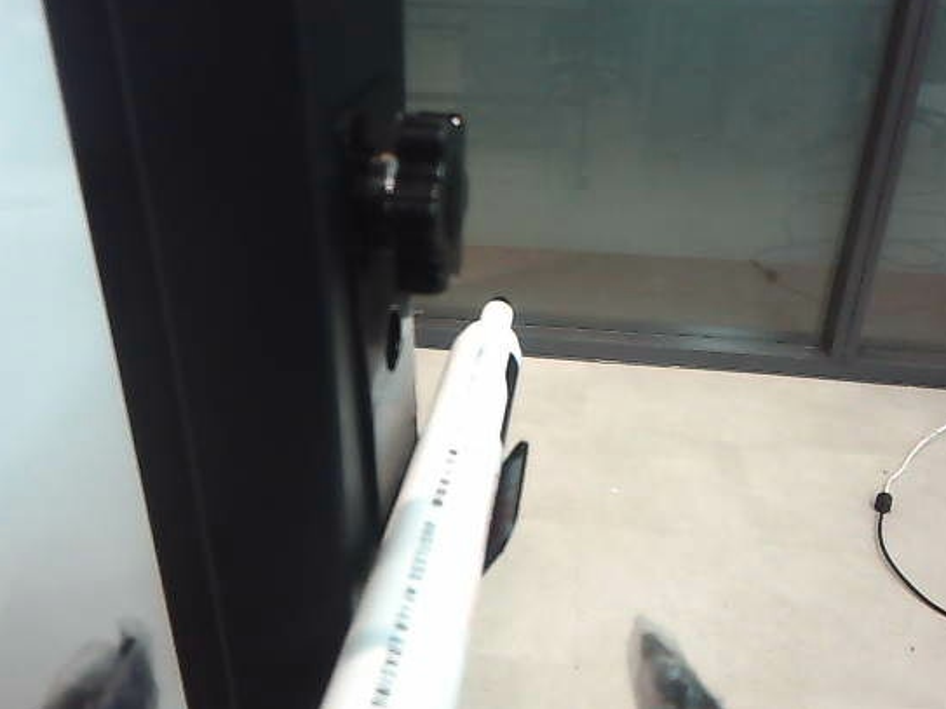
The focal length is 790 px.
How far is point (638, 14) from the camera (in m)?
1.514
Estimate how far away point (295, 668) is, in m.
0.115
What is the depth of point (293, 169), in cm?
8.1
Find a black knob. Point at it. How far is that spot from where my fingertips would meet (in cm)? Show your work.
Where the fingertips would meet: at (392, 649), depth ≈ 9.6 cm
Black knob: at (415, 190), depth ≈ 9.1 cm
Forward = object depth - fingertip depth = 9.1 - 9.6 = -0.5 cm
Right of the fingertips ≈ 0.3 cm
Down from the fingertips ≈ -5.4 cm
Distance = sqrt(forward^2 + right^2 + down^2) = sqrt((-0.5)^2 + 0.3^2 + (-5.4)^2) = 5.4 cm
